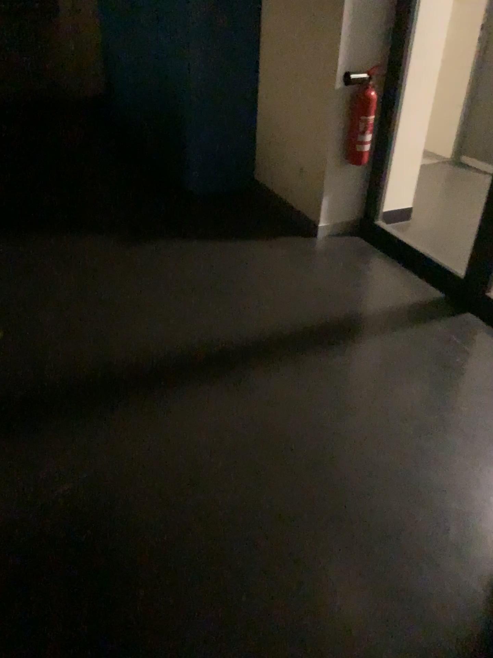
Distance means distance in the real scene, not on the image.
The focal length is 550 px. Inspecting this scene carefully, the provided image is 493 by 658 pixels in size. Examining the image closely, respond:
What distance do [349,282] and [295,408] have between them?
1062 mm

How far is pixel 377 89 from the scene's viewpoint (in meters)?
3.02

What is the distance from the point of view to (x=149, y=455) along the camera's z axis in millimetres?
1866

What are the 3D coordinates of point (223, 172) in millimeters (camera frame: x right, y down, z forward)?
(-158, -1071, 3928)

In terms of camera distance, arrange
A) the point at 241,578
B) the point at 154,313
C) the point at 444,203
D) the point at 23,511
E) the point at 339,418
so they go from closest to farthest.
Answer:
the point at 241,578
the point at 23,511
the point at 339,418
the point at 154,313
the point at 444,203

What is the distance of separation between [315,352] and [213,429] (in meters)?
0.65

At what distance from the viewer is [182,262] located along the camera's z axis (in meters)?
3.07

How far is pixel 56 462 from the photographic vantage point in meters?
1.82

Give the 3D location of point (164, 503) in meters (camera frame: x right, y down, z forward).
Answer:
(-0.25, 0.56, 1.70)

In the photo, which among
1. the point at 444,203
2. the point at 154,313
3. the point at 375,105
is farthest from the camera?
the point at 444,203

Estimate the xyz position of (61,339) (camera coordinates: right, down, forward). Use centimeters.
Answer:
(-81, 8, 241)

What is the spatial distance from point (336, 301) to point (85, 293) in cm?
127

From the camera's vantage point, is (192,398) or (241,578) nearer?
(241,578)

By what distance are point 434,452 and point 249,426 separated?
0.65 m

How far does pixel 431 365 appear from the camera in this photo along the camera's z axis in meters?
2.33

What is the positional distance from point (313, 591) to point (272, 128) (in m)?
2.95

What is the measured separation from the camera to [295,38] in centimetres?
314

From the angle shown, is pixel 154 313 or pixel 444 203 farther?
pixel 444 203

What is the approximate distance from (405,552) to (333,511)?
23cm

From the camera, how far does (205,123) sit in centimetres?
371

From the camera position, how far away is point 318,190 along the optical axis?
3.27 m

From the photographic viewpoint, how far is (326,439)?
6.40 ft

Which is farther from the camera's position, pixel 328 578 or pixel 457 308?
pixel 457 308
